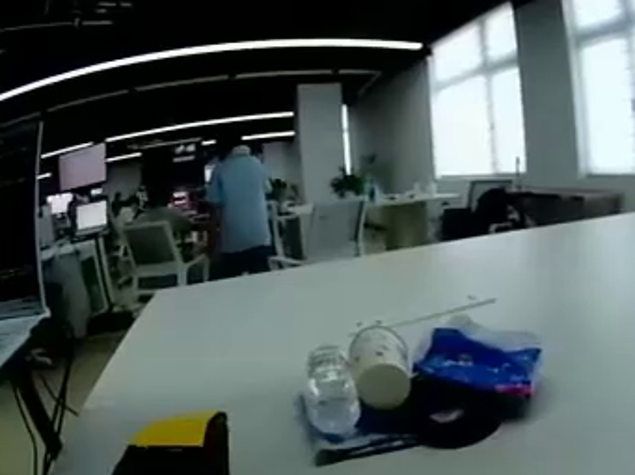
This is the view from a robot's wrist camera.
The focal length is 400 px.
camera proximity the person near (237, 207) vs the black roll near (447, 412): The black roll.
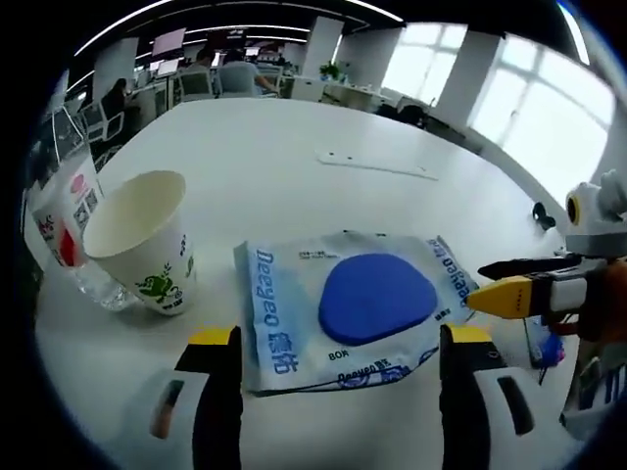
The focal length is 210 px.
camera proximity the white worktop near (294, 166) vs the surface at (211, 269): The surface at (211, 269).
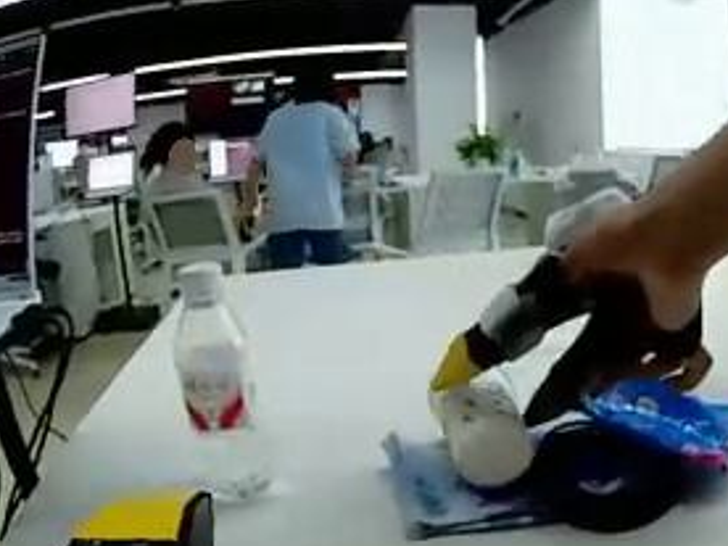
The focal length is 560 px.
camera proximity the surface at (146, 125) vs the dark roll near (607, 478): The dark roll near (607, 478).
